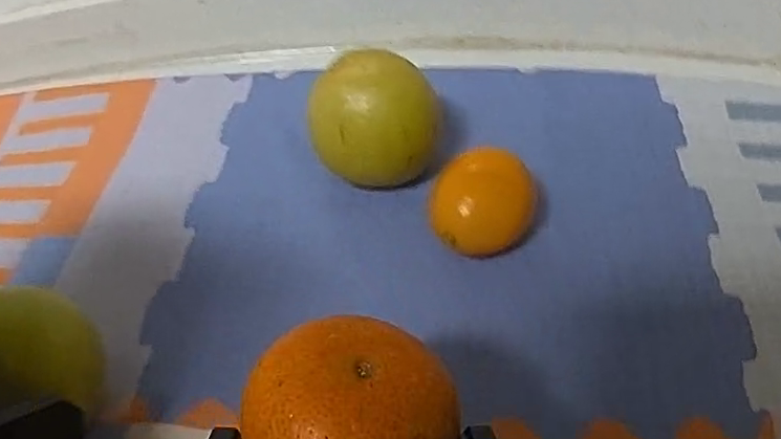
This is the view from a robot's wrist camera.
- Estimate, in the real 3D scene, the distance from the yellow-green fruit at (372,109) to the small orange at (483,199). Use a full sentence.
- The small orange at (483,199) lies at a distance from the yellow-green fruit at (372,109) of about 0.049 m.
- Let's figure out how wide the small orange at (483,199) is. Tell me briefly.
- Edge to edge, the small orange at (483,199) spans 0.034 m.
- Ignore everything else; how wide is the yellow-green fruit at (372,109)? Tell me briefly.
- Measured across, the yellow-green fruit at (372,109) comes to 0.045 m.
